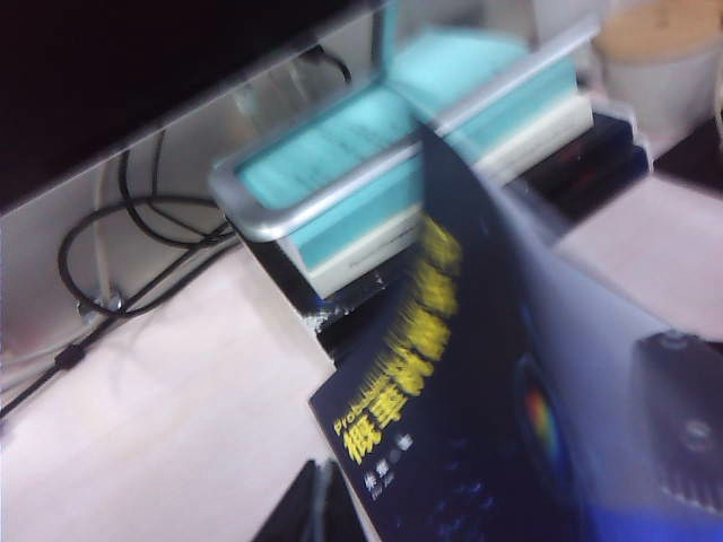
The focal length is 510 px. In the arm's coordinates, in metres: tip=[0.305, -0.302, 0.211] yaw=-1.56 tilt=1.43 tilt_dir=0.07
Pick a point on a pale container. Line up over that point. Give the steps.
Pale container: at (660, 57)
Where the gripper would land: below the picture
Error right in the picture ≈ 0.202 m
Error up in the picture ≈ 0.358 m
Picture right, in the arm's axes = (cos(yaw), sin(yaw)) = (cos(-1.56), sin(-1.56)) = (0.011, -1.000)
Picture up, in the arm's axes = (-sin(yaw), cos(yaw)) = (1.000, 0.011)
Move = error right × picture right + error up × picture up = 0.202 × (0.011, -1.000) + 0.358 × (1.000, 0.011) = (0.360, -0.198) m
Goal = tip + move = (0.305, -0.302) + (0.360, -0.198) = (0.665, -0.500) m
Distance to move = √(0.360² + (-0.198)²) = 0.411 m
Already lined up (within 0.02 m)? 0.411 ≥ 0.02, so no
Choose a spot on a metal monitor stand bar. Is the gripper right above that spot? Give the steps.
Metal monitor stand bar: at (339, 193)
Where the gripper would land: below the picture
Error right in the picture ≈ -0.041 m
Error up in the picture ≈ 0.249 m
Picture right, in the arm's axes = (cos(yaw), sin(yaw)) = (cos(-1.56), sin(-1.56)) = (0.011, -1.000)
Picture up, in the arm's axes = (-sin(yaw), cos(yaw)) = (1.000, 0.011)
Move = error right × picture right + error up × picture up = -0.041 × (0.011, -1.000) + 0.249 × (1.000, 0.011) = (0.249, 0.044) m
Goal = tip + move = (0.305, -0.302) + (0.249, 0.044) = (0.554, -0.258) m
Distance to move = √(0.249² + 0.044²) = 0.253 m
Lined up (within 0.02 m)? 0.253 ≥ 0.02, so no
